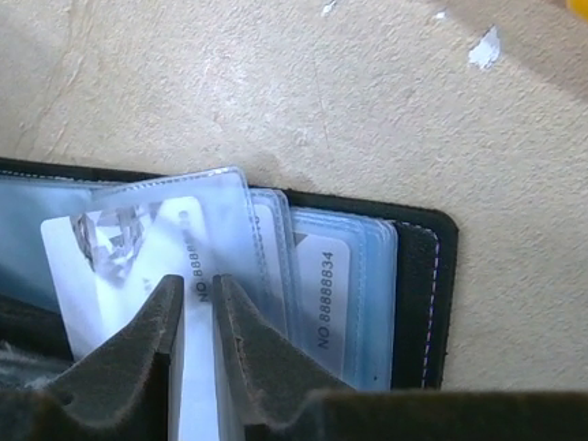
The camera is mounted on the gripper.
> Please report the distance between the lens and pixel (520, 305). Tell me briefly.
0.131 metres, roughly.
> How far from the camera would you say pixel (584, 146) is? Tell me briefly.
Pixel (584, 146) sits about 0.118 metres away.
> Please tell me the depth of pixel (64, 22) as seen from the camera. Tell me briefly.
It's about 0.161 metres away.
